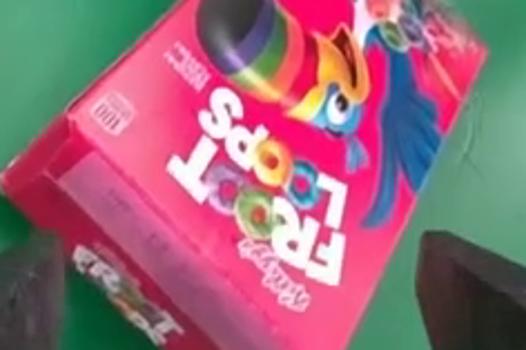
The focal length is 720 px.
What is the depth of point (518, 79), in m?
0.29
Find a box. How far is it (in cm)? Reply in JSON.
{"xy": [223, 175], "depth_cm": 13.5}
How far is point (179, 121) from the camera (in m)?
0.13
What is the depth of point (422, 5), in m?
0.19
